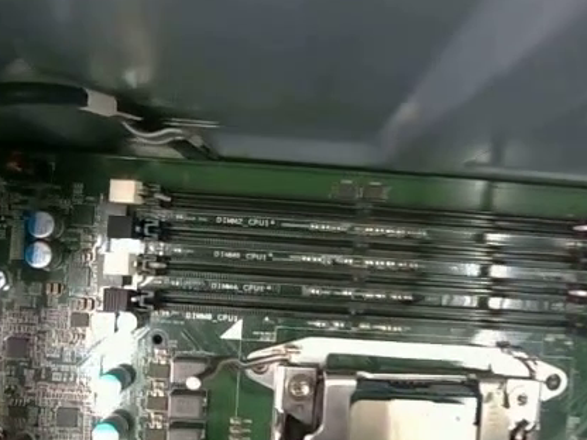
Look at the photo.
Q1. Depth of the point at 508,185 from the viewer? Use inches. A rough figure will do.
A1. The camera is 7 in from the point at 508,185.

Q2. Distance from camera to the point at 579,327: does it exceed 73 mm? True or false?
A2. True

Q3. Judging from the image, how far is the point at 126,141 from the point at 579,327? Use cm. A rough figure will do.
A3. Best guess: 15 cm.

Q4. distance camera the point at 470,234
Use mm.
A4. Estimated at 178 mm.

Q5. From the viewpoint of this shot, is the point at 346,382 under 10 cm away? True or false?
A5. False

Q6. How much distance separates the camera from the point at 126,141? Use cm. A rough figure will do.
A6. 17 cm.

